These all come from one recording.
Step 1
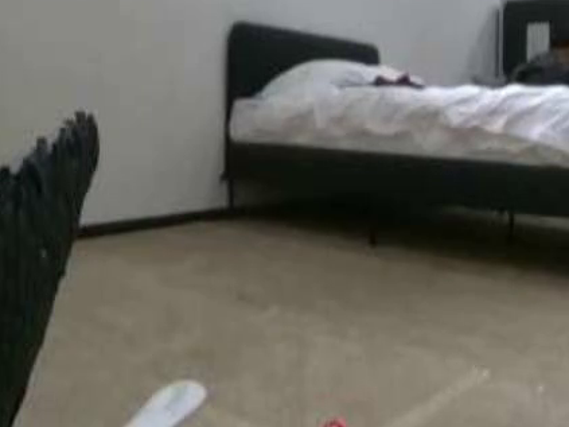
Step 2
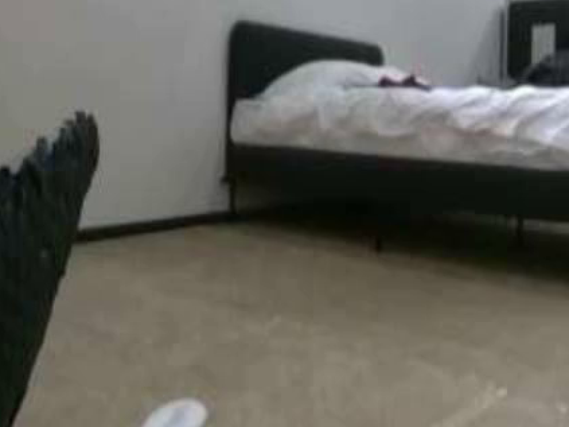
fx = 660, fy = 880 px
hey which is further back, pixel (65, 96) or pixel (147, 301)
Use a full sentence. Depth comparison of pixel (65, 96) and pixel (147, 301): the farther is pixel (65, 96).
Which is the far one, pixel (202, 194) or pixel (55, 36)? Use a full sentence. Between pixel (202, 194) and pixel (55, 36), the more distant from the lens is pixel (202, 194).
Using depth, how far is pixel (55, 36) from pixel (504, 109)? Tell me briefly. From pixel (55, 36) to pixel (504, 109) it is 1.86 m.
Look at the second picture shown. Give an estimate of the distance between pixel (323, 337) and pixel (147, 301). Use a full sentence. The direct distance between pixel (323, 337) and pixel (147, 301) works out to 0.63 m.
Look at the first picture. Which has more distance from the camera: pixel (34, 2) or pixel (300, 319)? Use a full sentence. Of pixel (300, 319) and pixel (34, 2), the one farther from the camera is pixel (34, 2).
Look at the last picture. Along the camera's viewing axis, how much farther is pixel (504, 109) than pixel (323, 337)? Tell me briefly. The extra depth of pixel (504, 109) over pixel (323, 337) is 0.69 m.
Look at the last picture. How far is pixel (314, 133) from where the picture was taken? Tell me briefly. Pixel (314, 133) sits 3.09 m from the camera.
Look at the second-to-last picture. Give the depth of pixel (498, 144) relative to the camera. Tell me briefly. Looking through the camera, pixel (498, 144) is about 2.55 m away.
